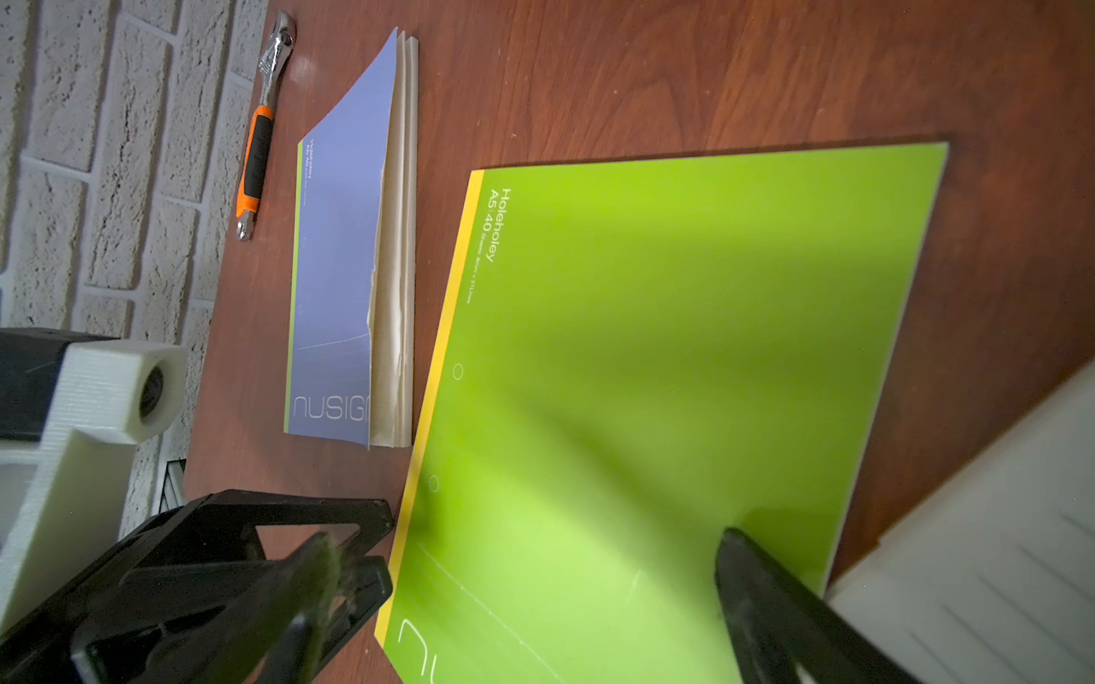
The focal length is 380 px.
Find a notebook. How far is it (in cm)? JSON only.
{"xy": [674, 302], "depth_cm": 11.3}
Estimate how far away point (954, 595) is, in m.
0.074
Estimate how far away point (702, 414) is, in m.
0.106
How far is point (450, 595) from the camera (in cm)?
15.9
